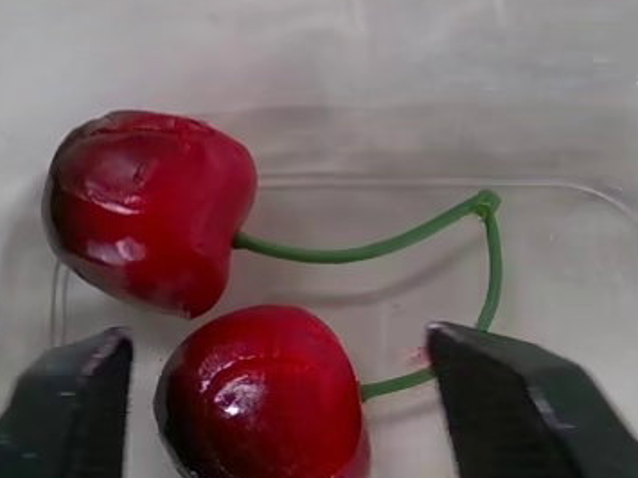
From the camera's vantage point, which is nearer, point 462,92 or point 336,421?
point 336,421

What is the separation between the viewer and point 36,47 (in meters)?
0.120

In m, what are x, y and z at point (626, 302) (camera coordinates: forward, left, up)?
(0.118, -0.048, -0.010)

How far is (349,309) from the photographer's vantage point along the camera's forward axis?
11.6 cm

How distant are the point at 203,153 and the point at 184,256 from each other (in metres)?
0.017

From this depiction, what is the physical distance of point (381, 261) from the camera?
0.118 meters

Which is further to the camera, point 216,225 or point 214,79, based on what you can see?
point 214,79

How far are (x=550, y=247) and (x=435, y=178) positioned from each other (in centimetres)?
2.1

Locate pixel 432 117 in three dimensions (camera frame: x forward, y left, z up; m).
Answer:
(0.121, -0.018, 0.020)

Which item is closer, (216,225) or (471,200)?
(216,225)

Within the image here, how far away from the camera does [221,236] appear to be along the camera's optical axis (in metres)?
0.101

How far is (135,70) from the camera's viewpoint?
0.120 m

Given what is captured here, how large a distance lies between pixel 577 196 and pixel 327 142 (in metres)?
0.042

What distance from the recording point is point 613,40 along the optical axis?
0.121 metres

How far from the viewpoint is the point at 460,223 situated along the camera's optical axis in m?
0.120

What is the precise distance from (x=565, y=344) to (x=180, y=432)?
0.062 metres

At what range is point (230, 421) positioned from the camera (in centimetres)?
9.6

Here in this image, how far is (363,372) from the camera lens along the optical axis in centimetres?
11.4

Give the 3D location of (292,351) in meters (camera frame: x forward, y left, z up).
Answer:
(0.099, 0.004, -0.016)

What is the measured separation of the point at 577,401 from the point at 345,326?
0.148ft

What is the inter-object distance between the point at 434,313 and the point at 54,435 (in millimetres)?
66
